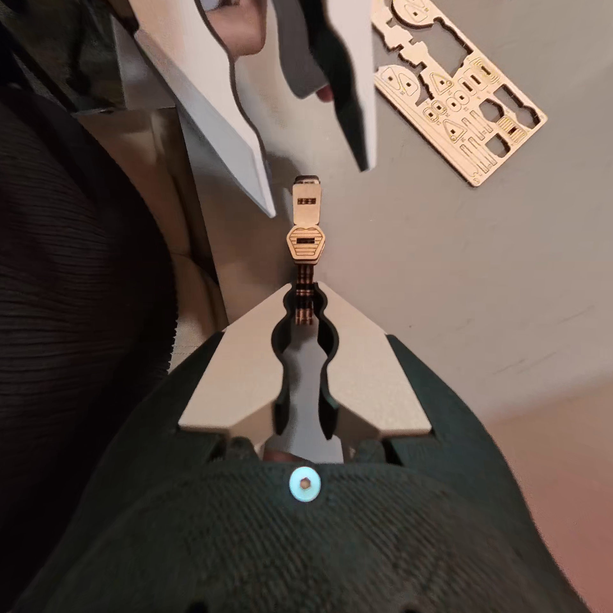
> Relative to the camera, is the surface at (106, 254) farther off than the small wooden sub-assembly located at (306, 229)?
Yes
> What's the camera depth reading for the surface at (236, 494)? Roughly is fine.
That's 2 inches.
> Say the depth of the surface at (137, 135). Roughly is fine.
Roughly 10 inches from the viewpoint.
